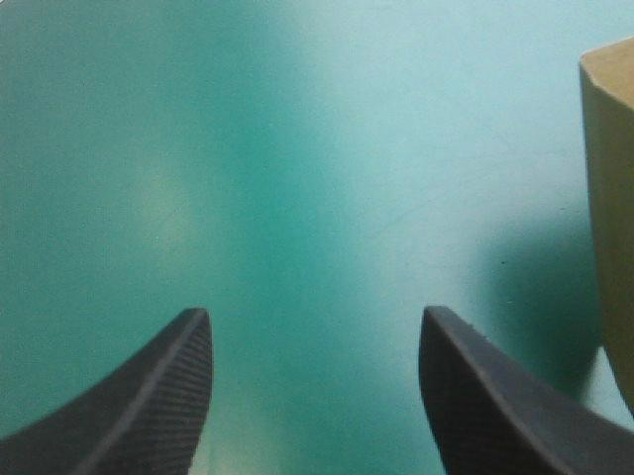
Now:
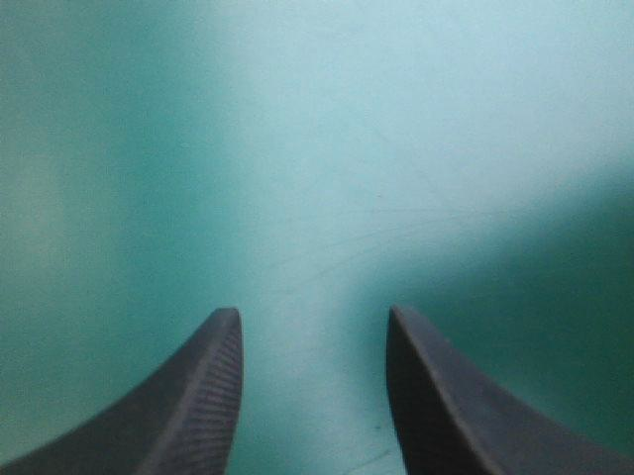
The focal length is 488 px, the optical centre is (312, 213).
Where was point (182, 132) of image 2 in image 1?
[265, 111]
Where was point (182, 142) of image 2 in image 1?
[266, 120]
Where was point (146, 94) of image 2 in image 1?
[233, 83]
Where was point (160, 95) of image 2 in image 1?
[245, 82]
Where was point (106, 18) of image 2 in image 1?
[196, 23]
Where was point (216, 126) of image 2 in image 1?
[293, 102]
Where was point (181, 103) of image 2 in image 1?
[263, 86]
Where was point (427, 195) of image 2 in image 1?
[490, 140]
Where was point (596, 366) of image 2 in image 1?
out of view
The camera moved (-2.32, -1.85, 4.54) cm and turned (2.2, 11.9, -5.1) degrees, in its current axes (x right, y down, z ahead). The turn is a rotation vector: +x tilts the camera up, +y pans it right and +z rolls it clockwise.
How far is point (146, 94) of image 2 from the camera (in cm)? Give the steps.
Same point in image 1: (233, 83)
Lens distortion: small
Corrected for the turn = (233, 83) rotated by (-2.2, -11.9, 5.1) degrees = (137, 85)
Shift in x = 137 - 146 = -9 px, too small to triangulate
Depth by eye ≈ 36.7 cm
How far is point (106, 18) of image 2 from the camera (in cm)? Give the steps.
Same point in image 1: (196, 23)
Lens distortion: small
Corrected for the turn = (196, 23) rotated by (-2.2, -11.9, 5.1) degrees = (103, 17)
Shift in x = 103 - 106 = -3 px, too small to triangulate
Depth by eye ≈ 39.7 cm
